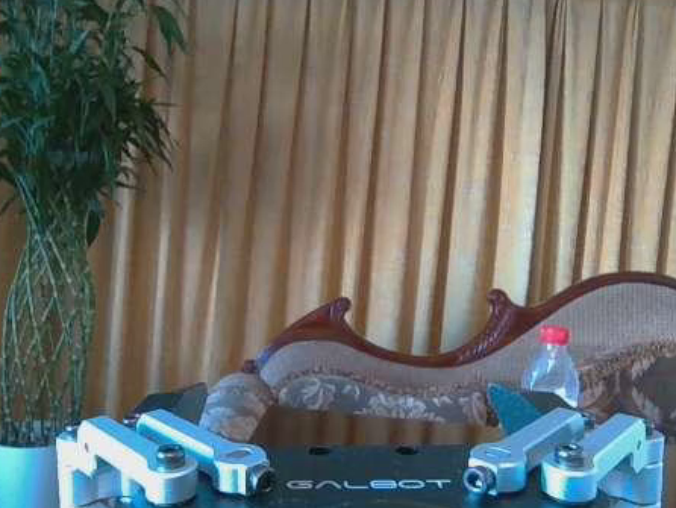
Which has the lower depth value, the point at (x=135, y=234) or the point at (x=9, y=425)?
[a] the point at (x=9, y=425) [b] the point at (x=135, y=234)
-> a
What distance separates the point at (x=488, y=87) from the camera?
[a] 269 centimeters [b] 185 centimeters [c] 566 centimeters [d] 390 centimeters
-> a
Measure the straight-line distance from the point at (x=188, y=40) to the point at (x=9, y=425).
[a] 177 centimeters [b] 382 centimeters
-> a
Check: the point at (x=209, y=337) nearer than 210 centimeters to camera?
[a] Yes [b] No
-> b
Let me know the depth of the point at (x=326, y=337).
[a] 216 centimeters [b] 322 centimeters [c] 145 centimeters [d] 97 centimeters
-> a
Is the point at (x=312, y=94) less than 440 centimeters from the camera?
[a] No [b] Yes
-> b
